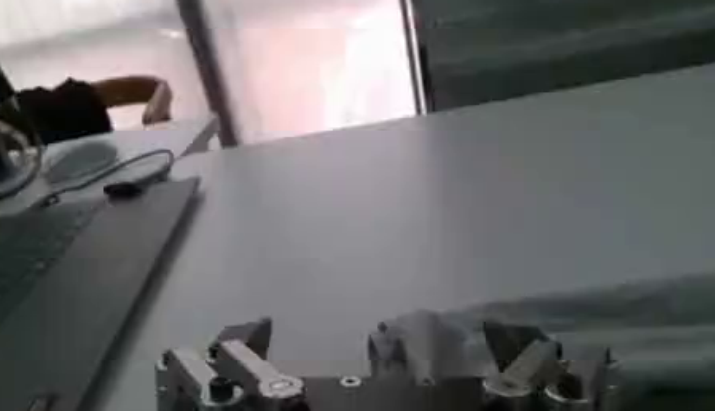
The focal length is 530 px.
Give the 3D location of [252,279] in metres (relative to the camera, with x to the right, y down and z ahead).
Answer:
(-0.078, 0.055, 0.389)

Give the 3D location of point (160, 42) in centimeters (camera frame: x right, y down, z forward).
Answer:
(-67.5, -55.7, 177.0)

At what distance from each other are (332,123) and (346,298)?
1.524 metres

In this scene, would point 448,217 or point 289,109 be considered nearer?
point 448,217

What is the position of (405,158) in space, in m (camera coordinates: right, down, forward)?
(0.048, -0.048, 0.539)

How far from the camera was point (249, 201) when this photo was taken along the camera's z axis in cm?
51.7

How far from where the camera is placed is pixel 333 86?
1769 millimetres

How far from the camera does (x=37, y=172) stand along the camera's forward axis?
75.4cm

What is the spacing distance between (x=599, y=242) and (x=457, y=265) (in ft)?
0.303

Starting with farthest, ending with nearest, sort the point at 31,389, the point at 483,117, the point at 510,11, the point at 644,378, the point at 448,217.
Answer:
the point at 510,11 > the point at 483,117 > the point at 448,217 > the point at 31,389 > the point at 644,378

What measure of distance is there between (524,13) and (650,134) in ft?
3.318

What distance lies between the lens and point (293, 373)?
291 millimetres

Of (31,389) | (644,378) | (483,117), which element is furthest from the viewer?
(483,117)

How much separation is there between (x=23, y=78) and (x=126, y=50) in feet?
1.377

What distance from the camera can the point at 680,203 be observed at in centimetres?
36.7

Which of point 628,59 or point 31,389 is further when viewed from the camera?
point 628,59

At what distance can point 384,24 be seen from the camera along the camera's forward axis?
1658 millimetres

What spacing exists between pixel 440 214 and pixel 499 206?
46 mm

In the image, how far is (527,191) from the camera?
42.4 cm

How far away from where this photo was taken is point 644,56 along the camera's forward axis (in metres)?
1.447

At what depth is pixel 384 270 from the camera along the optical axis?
0.365 m

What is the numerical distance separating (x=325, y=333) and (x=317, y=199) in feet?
0.632

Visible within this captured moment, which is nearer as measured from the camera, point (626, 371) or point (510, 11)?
point (626, 371)
